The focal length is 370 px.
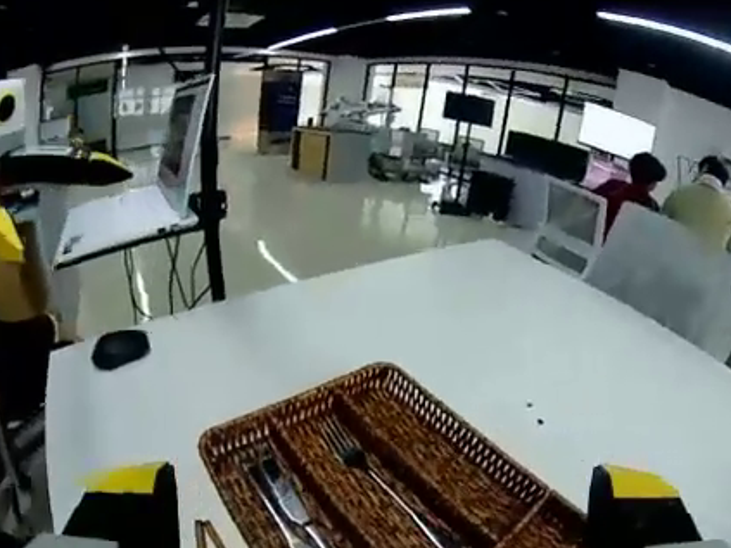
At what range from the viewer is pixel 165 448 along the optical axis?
0.34 metres

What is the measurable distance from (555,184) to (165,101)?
231.86 inches

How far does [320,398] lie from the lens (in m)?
0.40

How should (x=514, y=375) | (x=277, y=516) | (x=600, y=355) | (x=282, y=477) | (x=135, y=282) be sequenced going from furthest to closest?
1. (x=135, y=282)
2. (x=600, y=355)
3. (x=514, y=375)
4. (x=282, y=477)
5. (x=277, y=516)

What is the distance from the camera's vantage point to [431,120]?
18.874 ft

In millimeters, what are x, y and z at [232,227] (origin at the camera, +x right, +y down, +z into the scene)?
(-1278, -466, 3346)

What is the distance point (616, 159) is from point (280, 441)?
3223 millimetres

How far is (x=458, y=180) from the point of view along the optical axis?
4.48 metres

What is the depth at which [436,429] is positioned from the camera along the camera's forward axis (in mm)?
394

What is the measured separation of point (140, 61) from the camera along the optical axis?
14.835ft

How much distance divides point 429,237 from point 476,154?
1.95 m

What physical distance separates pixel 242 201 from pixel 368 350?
396.0cm

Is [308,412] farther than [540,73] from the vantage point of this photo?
No

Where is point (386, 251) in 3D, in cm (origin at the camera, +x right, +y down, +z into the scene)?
(17.4, -19.0, 305.9)

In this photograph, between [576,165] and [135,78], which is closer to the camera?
[576,165]

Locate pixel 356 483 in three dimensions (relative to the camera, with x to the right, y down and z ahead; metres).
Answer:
(-0.010, 0.214, 0.331)

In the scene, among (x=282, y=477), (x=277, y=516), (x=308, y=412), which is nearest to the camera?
(x=277, y=516)

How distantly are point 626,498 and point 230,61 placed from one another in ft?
23.43

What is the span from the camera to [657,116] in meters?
3.36

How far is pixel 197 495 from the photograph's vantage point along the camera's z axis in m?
0.29

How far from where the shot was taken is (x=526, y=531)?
274mm

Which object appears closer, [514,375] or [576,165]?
[514,375]

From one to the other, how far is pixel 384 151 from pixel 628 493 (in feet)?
19.10
